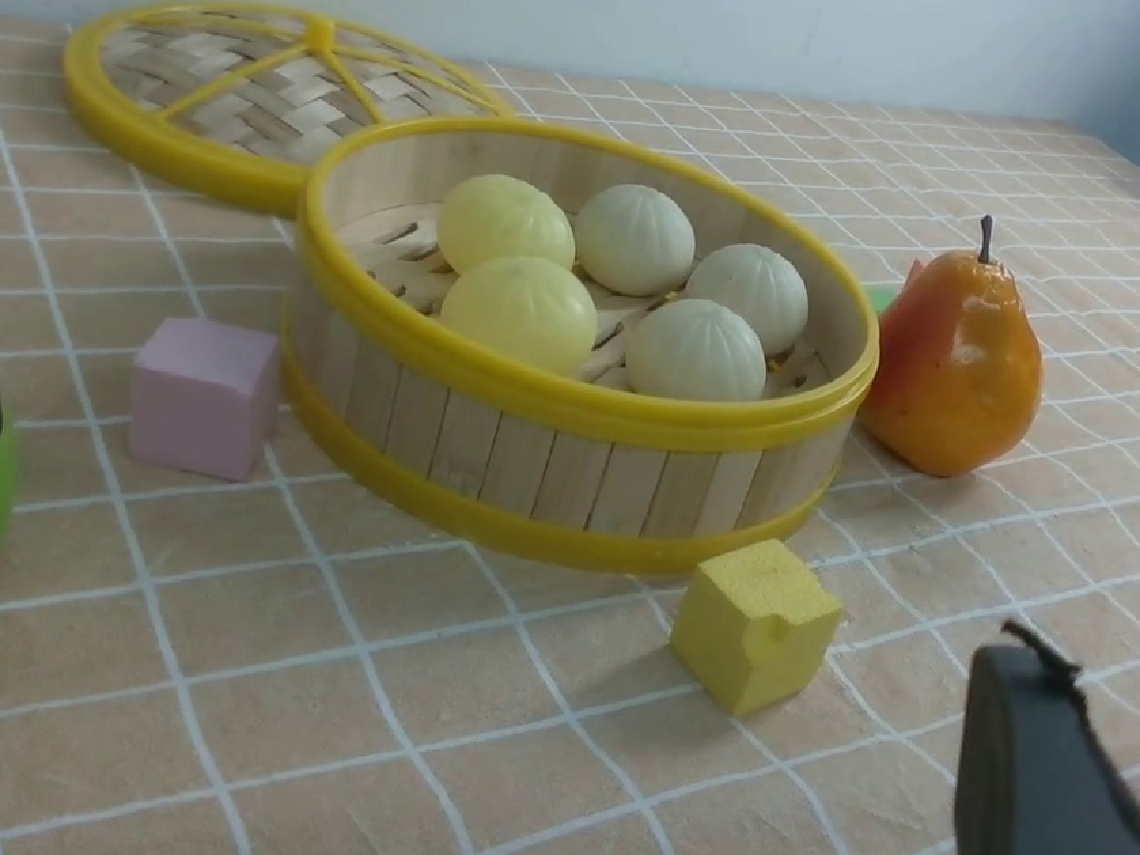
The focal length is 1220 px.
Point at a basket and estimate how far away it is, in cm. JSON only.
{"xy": [595, 477], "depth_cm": 38.6}
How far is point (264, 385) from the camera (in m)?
0.382
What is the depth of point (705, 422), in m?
0.382
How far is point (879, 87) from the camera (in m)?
1.000
